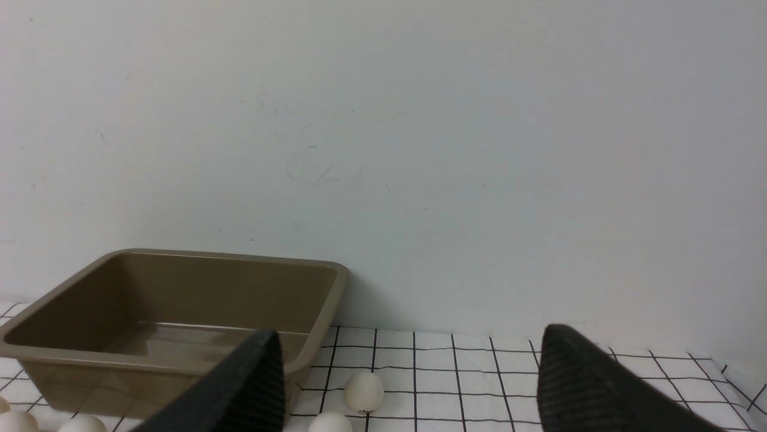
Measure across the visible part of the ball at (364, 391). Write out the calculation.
True size ~ 3.9 cm
Edge pixels: (345, 385), (382, 398)
Size in the image = sqrt((382 - 345)**2 + (398 - 385)**2) = 39 px
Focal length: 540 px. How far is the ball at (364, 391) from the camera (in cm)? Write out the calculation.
Distance from the camera = focal length * true size / size in the image = 540 * 3.9 / 39 = 54.0 cm
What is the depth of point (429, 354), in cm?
64.3
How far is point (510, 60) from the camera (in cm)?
55.8
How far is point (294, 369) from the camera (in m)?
0.465
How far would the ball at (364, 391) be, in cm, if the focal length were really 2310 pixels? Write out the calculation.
Distance from the camera = focal length * true size / size in the image = 2310 * 3.9 / 39 = 231.0 cm
